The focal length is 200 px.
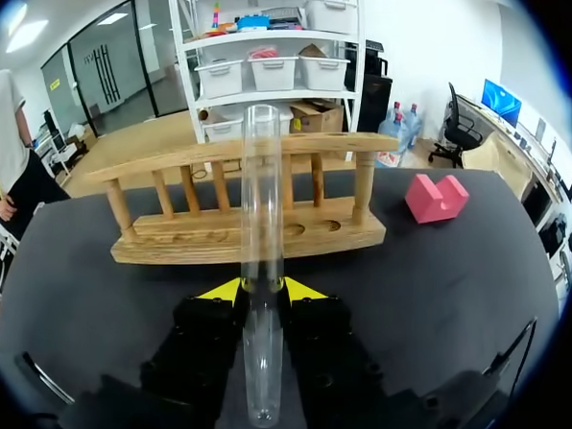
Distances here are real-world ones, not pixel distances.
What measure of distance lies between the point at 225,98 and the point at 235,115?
24.9cm

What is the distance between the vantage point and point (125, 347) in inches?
3.99

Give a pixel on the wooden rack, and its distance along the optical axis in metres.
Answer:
[214,235], 0.151 metres

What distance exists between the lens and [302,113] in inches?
51.17

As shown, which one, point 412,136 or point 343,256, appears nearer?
point 343,256

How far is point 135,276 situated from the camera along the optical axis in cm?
14.9

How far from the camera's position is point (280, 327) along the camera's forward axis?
8.7 centimetres

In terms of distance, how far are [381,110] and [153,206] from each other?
5.802 ft

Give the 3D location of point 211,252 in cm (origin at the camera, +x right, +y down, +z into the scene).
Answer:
(-5.5, 2.9, 14.3)

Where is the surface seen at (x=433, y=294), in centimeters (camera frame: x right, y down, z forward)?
(14.0, 7.6, 14.3)

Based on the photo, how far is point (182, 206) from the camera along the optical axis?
21.1 cm

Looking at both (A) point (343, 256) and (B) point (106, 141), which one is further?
(B) point (106, 141)

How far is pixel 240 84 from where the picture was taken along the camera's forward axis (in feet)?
3.481

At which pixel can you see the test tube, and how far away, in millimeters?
(261, 194), 91 millimeters

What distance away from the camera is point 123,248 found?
135 millimetres

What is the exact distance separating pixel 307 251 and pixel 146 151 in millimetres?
2442

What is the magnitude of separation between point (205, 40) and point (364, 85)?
3.817ft

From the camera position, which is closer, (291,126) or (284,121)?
(284,121)

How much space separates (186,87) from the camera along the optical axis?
38.64 inches
